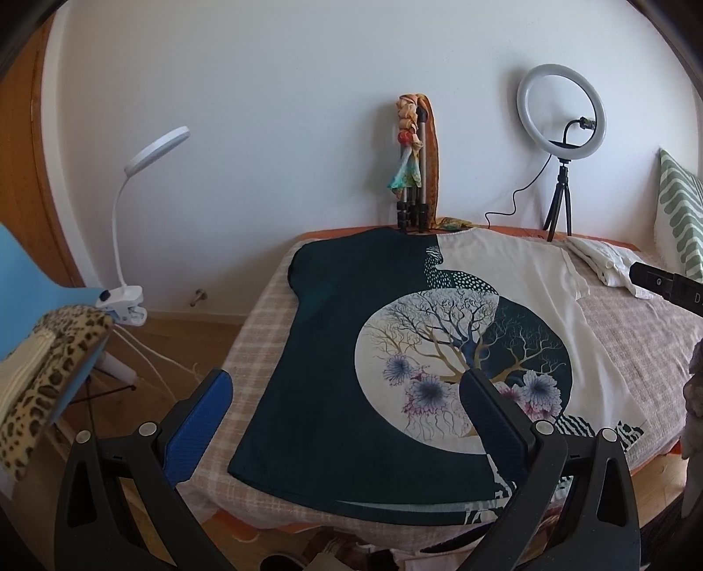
Query: Which one is more in the foreground, point 439,270 or point 284,248?
A: point 284,248
B: point 439,270
Result: B
Query: i need the depth for point 223,335
A: 51.9 inches
B: 36.6 inches
Result: B
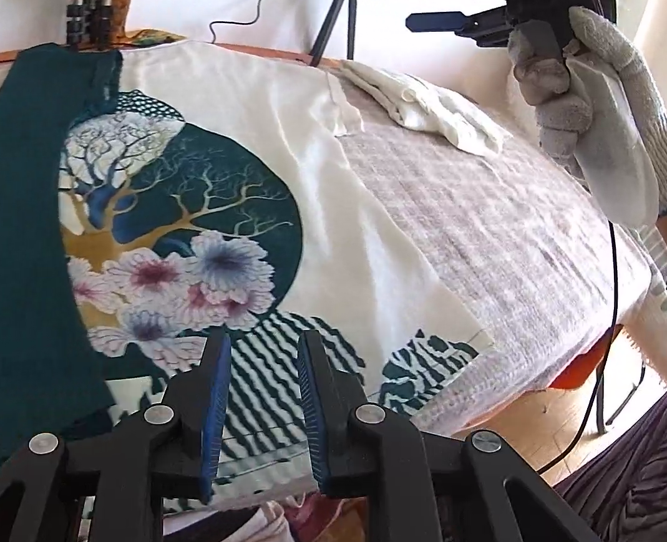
Query: Which one is more in the foreground, point 269,316 or point 370,17?
A: point 269,316
B: point 370,17
Result: A
Query: i need the depth for point 449,365
A: 17.3 inches
B: 9.1 inches
Result: B
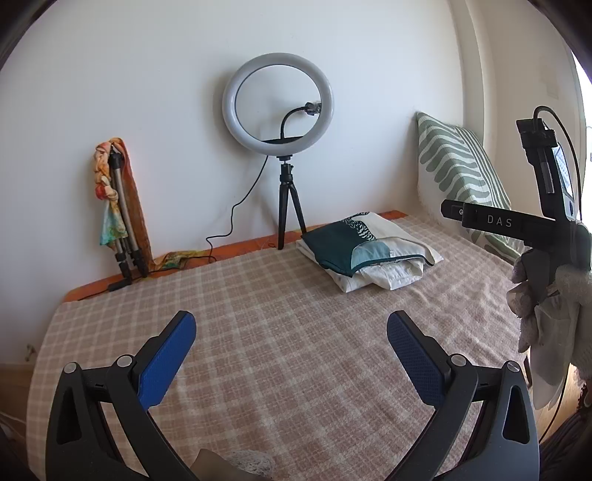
Query: Which one is more in the foreground, point 240,364 or point 441,169?
A: point 441,169
B: point 240,364
Result: B
Query: i need the depth for point 108,180
A: 6.5 inches
B: 28.1 inches
C: 13.5 inches
Result: C
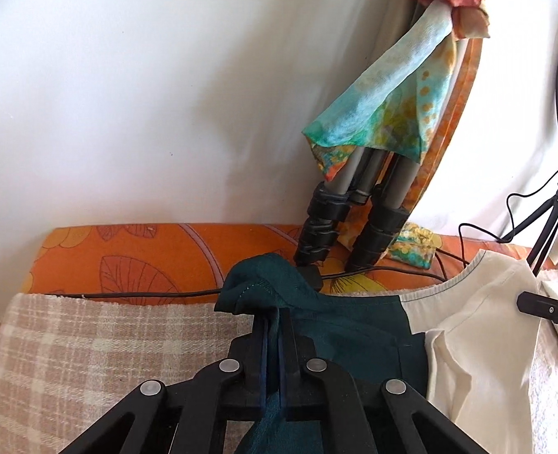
Query: Which one is more in the foreground, point 133,182 or point 193,311?
A: point 193,311
B: point 133,182
Result: A
Query: i need the depth for point 255,407
A: 2.2 inches
B: 10.6 inches
C: 4.8 inches
Result: A
